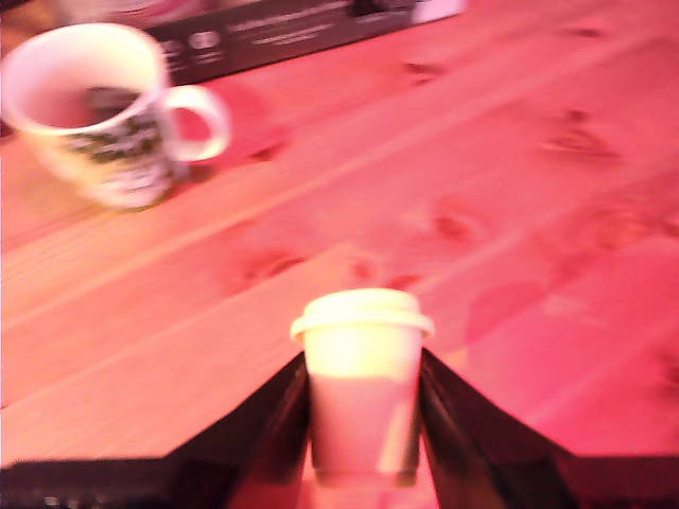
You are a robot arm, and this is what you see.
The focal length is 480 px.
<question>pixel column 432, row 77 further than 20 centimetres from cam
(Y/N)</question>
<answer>Y</answer>
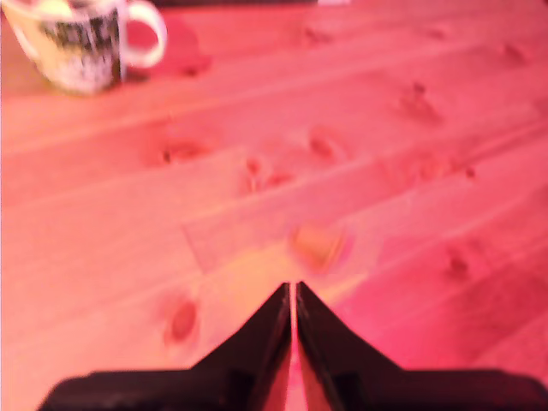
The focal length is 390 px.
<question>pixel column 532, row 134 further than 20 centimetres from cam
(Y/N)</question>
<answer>Y</answer>
